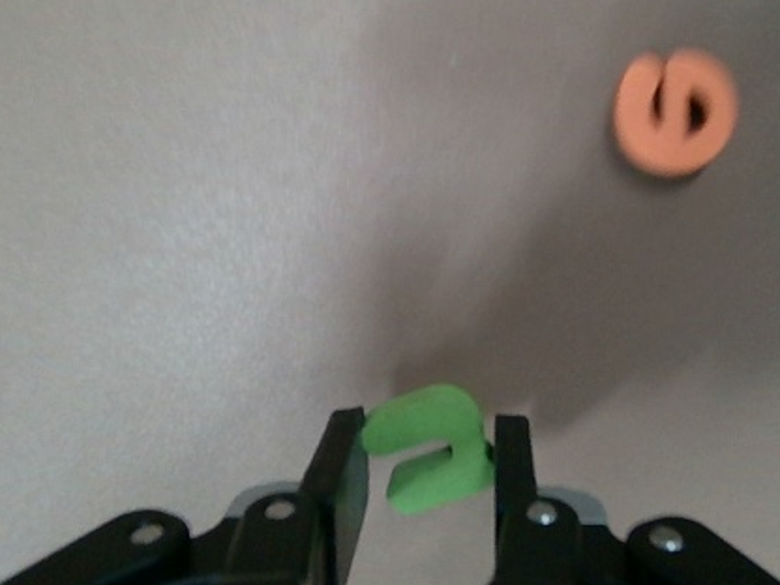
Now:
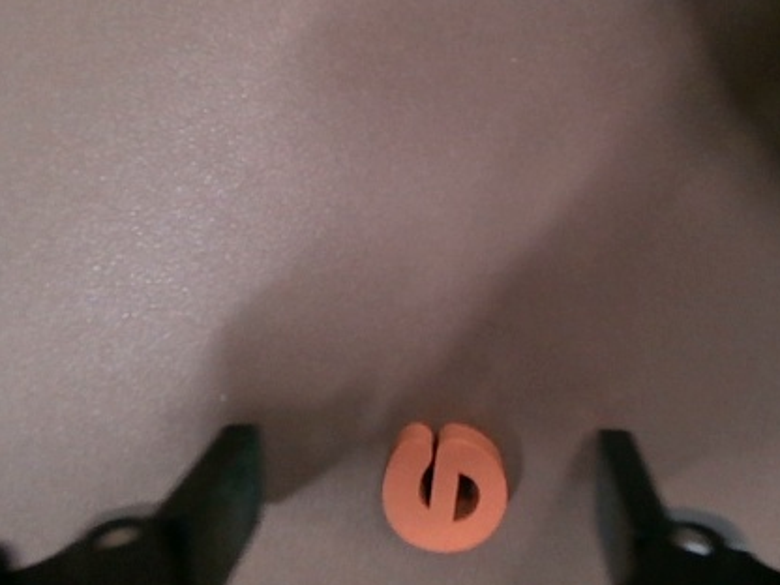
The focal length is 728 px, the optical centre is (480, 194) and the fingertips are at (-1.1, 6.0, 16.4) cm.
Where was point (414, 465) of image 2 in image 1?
[642, 92]
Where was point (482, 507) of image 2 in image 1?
[716, 114]
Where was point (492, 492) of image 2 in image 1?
[724, 99]
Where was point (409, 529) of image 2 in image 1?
[647, 150]
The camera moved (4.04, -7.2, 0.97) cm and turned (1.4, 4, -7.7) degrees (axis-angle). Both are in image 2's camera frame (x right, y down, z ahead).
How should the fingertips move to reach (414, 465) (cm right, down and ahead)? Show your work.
Match in image 1: (642, 92)
Lens distortion: small
Corrected for the turn = (642, 92) rotated by (-1.4, -4, 7.7) degrees = (600, 130)
Disparity in y = 130 − 465 = -335 px
Pixels from centre = 130 − 194 = -64 px
Depth = (focal length × move down − pixels from centre × move ahead) / disparity = (728 × (-7.2) − (-64) × 0.97) / (-335) = (-5241.6 − (-62.08)) / (-335) = -5179.52 / (-335) = 15.5 cm
Right of the camera = (x − centre x) × depth / focal length = (414 − 480) × 15.5 / 728 = -1.4 cm
Down from the camera = (y − centre y) × depth / focal length = (465 − 194) × 15.5 / 728 = 5.8 cm
From the fingertips = (right, down, depth) − fingertips = (-1.4, 5.8, 15.5) − (-1.1, 6.0, 16.4) = (-0.3, -0.2, -0.9) cm
Between the fingers? yes
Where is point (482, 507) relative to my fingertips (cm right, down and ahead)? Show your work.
Match in image 1: (716, 114)
Lens distortion: small
Corrected for the turn = (716, 114) rotated by (-1.4, -4, 7.7) degrees = (668, 162)
Disparity in y = 162 − 507 = -345 px
Pixels from centre = 162 − 194 = -32 px
Depth = (focal length × move down − pixels from centre × move ahead) / disparity = (728 × (-7.2) − (-32) × 0.97) / (-345) = (-5241.6 − (-31.04)) / (-345) = -5210.56 / (-345) = 15.1 cm
Right of the camera = (x − centre x) × depth / focal length = (482 − 480) × 15.1 / 728 = 0.0 cm
Down from the camera = (y − centre y) × depth / focal length = (507 − 194) × 15.1 / 728 = 6.5 cm
From the fingertips = (right, down, depth) − fingertips = (0.0, 6.5, 15.1) − (-1.1, 6.0, 16.4) = (1.1, 0.5, -1.3) cm
Between the fingers? yes
